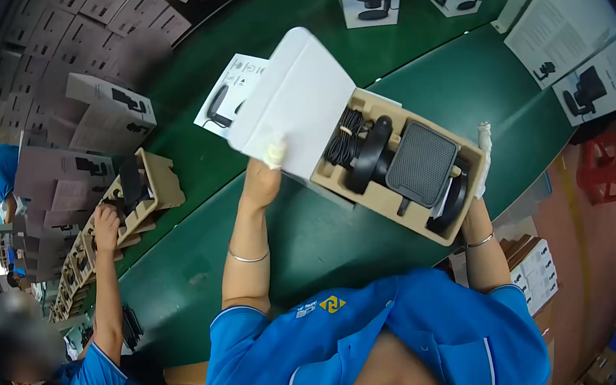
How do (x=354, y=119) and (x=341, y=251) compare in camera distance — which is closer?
(x=354, y=119)

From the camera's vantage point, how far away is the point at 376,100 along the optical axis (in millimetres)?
300

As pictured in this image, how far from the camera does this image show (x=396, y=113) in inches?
11.79

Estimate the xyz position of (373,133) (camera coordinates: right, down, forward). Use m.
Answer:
(0.094, -0.083, 0.322)

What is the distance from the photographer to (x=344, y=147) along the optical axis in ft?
1.066

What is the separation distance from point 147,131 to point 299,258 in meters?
0.526

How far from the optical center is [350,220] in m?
0.408

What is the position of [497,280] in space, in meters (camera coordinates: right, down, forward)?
(0.333, 0.149, 0.294)

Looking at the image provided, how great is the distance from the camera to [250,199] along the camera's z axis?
296mm

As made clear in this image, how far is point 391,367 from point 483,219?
0.279 m

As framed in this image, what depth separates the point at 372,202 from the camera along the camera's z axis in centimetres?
30.5

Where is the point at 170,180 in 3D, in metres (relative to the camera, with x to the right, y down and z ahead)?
(-0.314, -0.030, 0.479)

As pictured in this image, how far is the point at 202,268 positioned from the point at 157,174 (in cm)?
23.8

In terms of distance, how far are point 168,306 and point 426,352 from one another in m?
0.628

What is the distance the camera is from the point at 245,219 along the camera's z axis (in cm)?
31.2

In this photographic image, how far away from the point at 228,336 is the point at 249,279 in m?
0.106

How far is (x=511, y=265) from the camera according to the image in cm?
71.5

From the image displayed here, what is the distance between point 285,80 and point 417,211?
0.739ft

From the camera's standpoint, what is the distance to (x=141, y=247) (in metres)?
0.539
